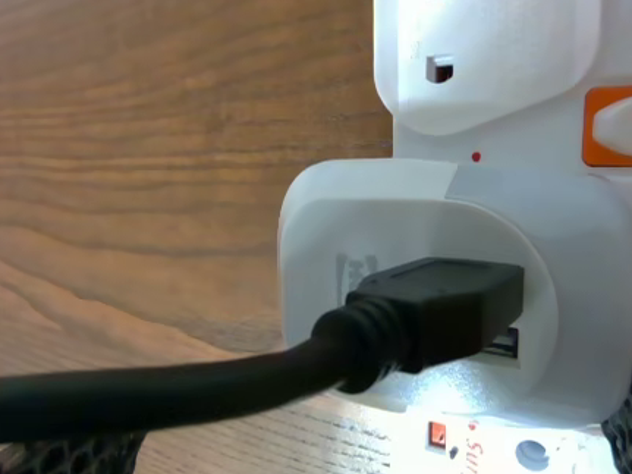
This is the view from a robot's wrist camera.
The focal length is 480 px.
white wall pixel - not in view
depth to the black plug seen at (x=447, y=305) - 0.050m
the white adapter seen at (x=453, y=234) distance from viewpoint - 0.075m
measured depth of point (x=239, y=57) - 0.172m
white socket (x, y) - (x=544, y=41)
